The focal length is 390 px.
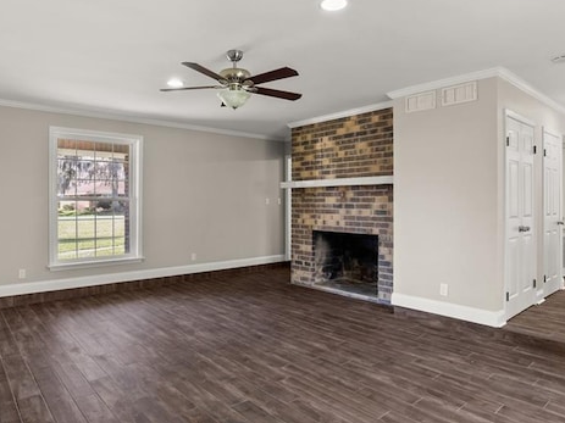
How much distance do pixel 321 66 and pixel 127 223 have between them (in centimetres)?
386

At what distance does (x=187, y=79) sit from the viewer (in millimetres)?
3974

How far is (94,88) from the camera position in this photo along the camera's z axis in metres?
4.24

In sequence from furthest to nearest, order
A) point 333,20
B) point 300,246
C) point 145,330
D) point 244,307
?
1. point 300,246
2. point 244,307
3. point 145,330
4. point 333,20

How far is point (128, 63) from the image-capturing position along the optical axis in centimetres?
352

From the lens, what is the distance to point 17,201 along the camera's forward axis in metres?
4.84

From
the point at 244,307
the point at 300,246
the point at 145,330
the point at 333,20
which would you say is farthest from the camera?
the point at 300,246

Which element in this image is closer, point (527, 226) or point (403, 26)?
point (403, 26)

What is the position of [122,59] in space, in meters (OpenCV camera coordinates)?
(-1.44, -1.37, 3.40)

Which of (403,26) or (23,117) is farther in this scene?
(23,117)

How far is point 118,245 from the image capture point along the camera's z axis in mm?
5822

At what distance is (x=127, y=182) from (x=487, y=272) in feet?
16.0

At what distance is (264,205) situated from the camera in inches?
300

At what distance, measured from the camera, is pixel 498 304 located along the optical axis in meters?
4.01

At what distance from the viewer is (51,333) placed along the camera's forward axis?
3798mm

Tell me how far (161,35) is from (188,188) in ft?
12.3

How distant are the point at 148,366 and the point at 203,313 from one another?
147 cm

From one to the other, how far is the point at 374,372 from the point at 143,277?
405cm

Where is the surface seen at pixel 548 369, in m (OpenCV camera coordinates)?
(2.04, 1.22, 3.22)

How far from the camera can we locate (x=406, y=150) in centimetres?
463

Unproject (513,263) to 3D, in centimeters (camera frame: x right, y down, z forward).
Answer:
(236, 54, 424)

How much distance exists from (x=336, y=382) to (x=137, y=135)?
4.62 m

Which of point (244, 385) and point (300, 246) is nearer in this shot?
point (244, 385)
